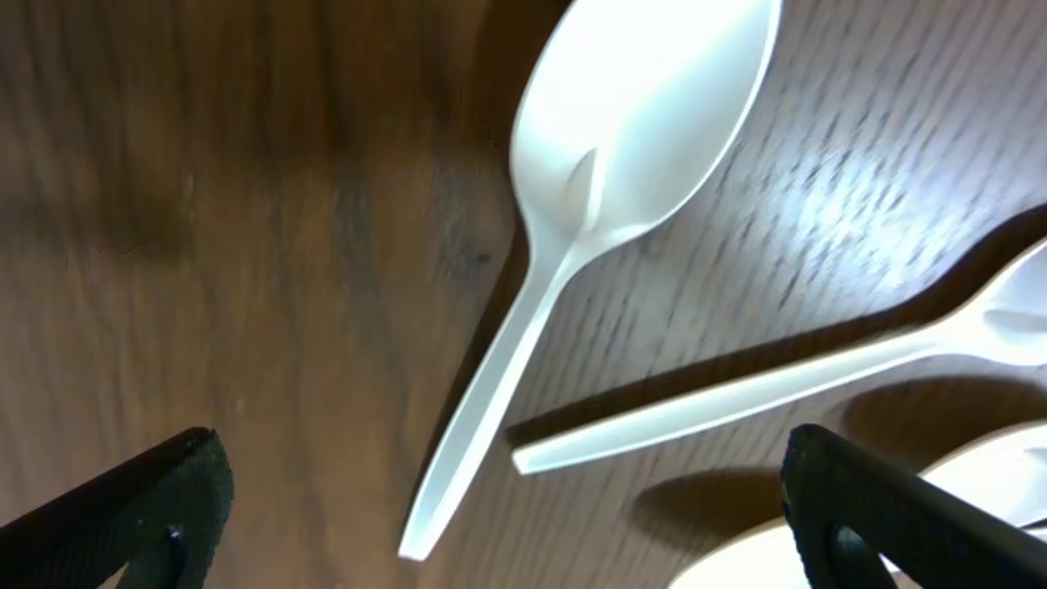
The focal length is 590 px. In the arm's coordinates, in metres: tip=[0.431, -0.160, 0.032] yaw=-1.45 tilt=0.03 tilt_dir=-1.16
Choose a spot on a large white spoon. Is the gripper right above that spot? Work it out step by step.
Large white spoon: pixel (998, 473)
Going straight down, the gripper lands at: (490, 342)
Offset right in the picture ≈ 0.129 m
Offset up in the picture ≈ -0.040 m
Picture right, in the arm's axes = (cos(yaw), sin(yaw)) = (cos(-1.45), sin(-1.45)) = (0.121, -0.993)
Picture up, in the arm's axes = (-sin(yaw), cos(yaw)) = (0.993, 0.121)
Move = offset right × picture right + offset up × picture up = 0.129 × (0.121, -0.993) + (-0.040) × (0.993, 0.121) = (-0.024, -0.133) m
Target = tip + move = (0.431, -0.160) + (-0.024, -0.133) = (0.407, -0.293) m
Length of the move = √((-0.024)² + (-0.133)²) = 0.135 m
Lined up (within 0.02 m)? 0.135 ≥ 0.02, so no
